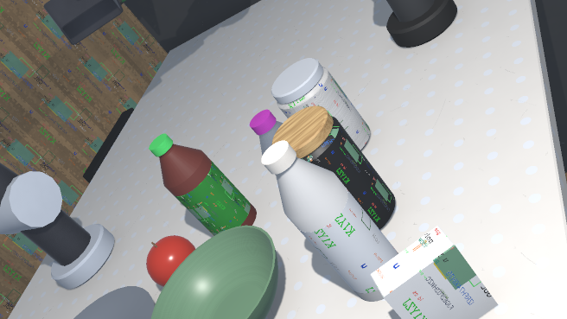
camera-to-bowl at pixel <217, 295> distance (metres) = 0.791
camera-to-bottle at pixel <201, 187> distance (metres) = 0.818
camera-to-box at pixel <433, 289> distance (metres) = 0.526
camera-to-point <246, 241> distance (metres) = 0.780
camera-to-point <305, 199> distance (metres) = 0.567
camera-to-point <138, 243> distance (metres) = 1.034
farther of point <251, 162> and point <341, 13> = point <341, 13>
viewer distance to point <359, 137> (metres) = 0.827
